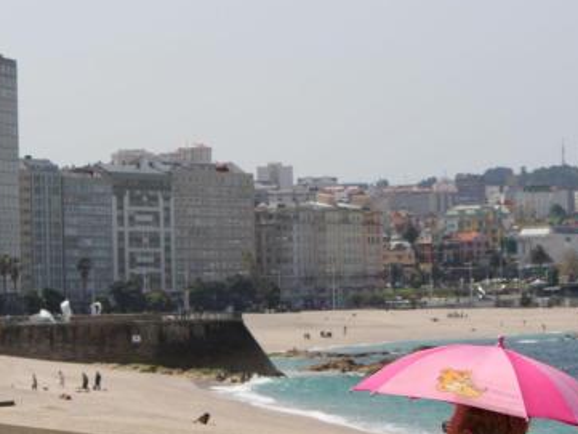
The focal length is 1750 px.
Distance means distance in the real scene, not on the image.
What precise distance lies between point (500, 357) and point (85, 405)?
48401mm

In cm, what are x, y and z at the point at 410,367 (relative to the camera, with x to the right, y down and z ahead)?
(37, 46, 529)

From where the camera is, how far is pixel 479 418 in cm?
497

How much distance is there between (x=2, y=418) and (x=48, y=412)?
0.29m

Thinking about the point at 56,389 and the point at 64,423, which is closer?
the point at 64,423

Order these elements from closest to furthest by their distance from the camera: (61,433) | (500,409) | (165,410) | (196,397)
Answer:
1. (500,409)
2. (61,433)
3. (165,410)
4. (196,397)

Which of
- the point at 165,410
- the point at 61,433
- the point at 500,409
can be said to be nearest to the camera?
the point at 500,409

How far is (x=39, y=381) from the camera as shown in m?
66.9

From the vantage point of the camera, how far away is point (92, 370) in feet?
258

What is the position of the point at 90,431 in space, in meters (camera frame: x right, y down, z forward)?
(-0.85, 0.92, 7.46)

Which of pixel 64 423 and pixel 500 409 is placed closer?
pixel 500 409

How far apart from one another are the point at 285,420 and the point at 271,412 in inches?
184

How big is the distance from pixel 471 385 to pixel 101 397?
177 feet

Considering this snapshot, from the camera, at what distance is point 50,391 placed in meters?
61.1

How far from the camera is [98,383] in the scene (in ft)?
213

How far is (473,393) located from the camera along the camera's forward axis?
16.3 feet

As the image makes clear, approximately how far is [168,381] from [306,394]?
635 centimetres

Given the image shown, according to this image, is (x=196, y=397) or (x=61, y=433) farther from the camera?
(x=196, y=397)

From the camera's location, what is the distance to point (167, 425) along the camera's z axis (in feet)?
24.5

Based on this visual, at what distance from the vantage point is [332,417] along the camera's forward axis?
58.1m

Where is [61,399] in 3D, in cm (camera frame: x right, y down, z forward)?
(-719, 577, 5503)

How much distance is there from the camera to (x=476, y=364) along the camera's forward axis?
16.8ft

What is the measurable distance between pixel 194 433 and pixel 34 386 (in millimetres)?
56502
